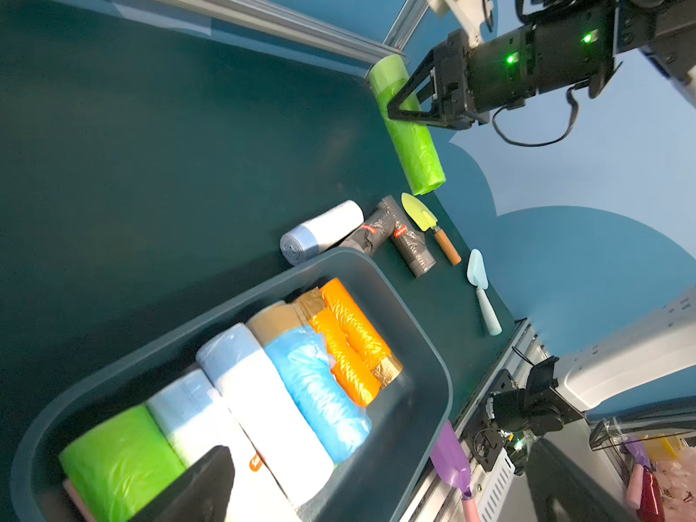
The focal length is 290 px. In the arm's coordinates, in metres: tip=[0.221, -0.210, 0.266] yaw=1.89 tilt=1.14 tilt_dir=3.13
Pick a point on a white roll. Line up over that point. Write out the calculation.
White roll: at (236, 365)
Going straight down, the gripper lands at: (220, 471)
Gap right in the picture ≈ -0.021 m (measured parallel to the ground, though from here the point appears right of the landing spot)
Gap up in the picture ≈ 0.067 m
Picture right, in the arm's axes = (cos(yaw), sin(yaw)) = (cos(1.89), sin(1.89)) = (-0.314, 0.949)
Picture up, in the arm's axes = (-sin(yaw), cos(yaw)) = (-0.949, -0.314)
Move = gap right × picture right + gap up × picture up = -0.021 × (-0.314, 0.949) + 0.067 × (-0.949, -0.314) = (-0.057, -0.041) m
Target = tip + move = (0.221, -0.210) + (-0.057, -0.041) = (0.164, -0.251) m
Length of the move = √((-0.057)² + (-0.041)²) = 0.070 m
Already lined up (within 0.02 m)? 0.070 ≥ 0.02, so no
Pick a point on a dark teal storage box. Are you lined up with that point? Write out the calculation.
Dark teal storage box: at (367, 490)
Going straight down, the gripper lands at: (220, 471)
Gap right in the picture ≈ 0.149 m
Gap up in the picture ≈ -0.015 m
Picture right, in the arm's axes = (cos(yaw), sin(yaw)) = (cos(1.89), sin(1.89)) = (-0.314, 0.949)
Picture up, in the arm's axes = (-sin(yaw), cos(yaw)) = (-0.949, -0.314)
Move = gap right × picture right + gap up × picture up = 0.149 × (-0.314, 0.949) + (-0.015) × (-0.949, -0.314) = (-0.033, 0.146) m
Target = tip + move = (0.221, -0.210) + (-0.033, 0.146) = (0.188, -0.064) m
Length of the move = √((-0.033)² + 0.146²) = 0.150 m
Lined up (within 0.02 m)? 0.150 ≥ 0.02, so no
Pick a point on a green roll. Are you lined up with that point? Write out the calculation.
Green roll: at (120, 463)
Going straight down, the gripper lands at: (220, 471)
Gap right in the picture ≈ -0.073 m
Gap up in the picture ≈ 0.002 m
Picture right, in the arm's axes = (cos(yaw), sin(yaw)) = (cos(1.89), sin(1.89)) = (-0.314, 0.949)
Picture up, in the arm's axes = (-sin(yaw), cos(yaw)) = (-0.949, -0.314)
Move = gap right × picture right + gap up × picture up = -0.073 × (-0.314, 0.949) + 0.002 × (-0.949, -0.314) = (0.021, -0.070) m
Target = tip + move = (0.221, -0.210) + (0.021, -0.070) = (0.242, -0.280) m
Length of the move = √(0.021² + (-0.070)²) = 0.073 m
Lined up (within 0.02 m)? 0.073 ≥ 0.02, so no
